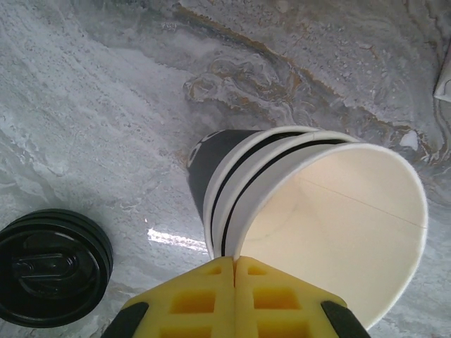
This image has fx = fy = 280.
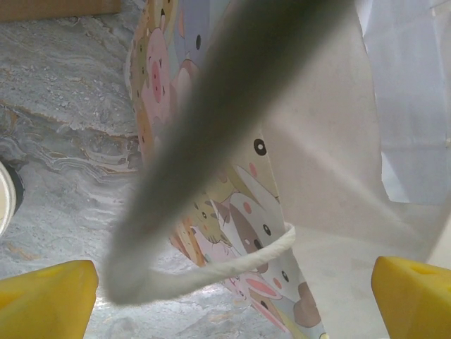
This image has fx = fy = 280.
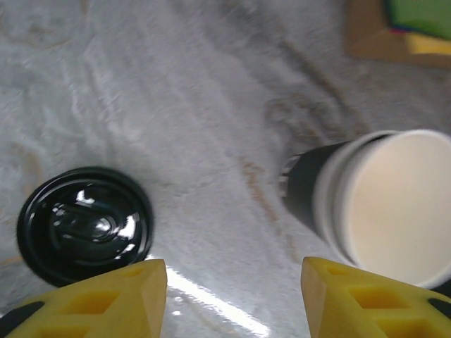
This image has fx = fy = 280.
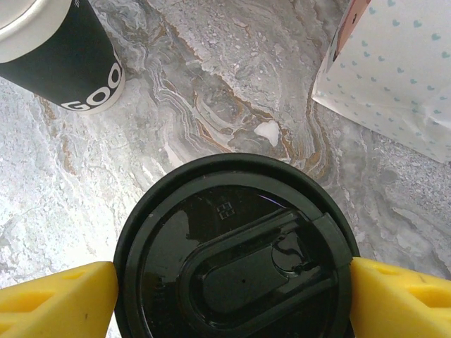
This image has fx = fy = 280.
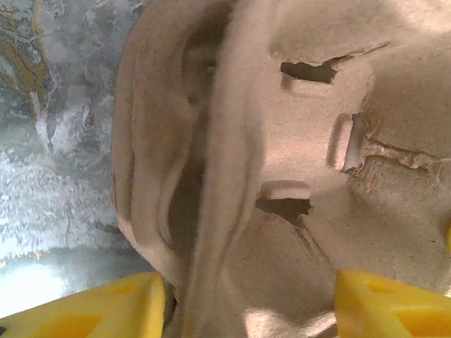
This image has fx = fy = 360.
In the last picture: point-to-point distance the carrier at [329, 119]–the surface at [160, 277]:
8.4 centimeters
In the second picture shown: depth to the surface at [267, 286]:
12.7 centimeters
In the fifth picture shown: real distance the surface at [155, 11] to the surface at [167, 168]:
4.0 centimeters
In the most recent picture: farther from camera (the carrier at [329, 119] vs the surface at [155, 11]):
the carrier at [329, 119]
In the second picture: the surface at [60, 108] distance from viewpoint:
29.4 centimeters
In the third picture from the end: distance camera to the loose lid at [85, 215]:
20.9 centimeters
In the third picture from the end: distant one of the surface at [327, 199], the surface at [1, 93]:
the surface at [1, 93]
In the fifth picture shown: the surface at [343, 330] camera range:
8.6 centimeters
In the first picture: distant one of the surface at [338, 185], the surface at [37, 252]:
the surface at [37, 252]
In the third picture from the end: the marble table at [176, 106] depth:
24.3 centimeters
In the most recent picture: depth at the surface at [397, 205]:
12.9 centimeters
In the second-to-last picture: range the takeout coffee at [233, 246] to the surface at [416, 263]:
17.7 centimeters
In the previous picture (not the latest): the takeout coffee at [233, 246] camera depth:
8.9 centimeters
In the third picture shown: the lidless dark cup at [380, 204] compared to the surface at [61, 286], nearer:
the lidless dark cup at [380, 204]
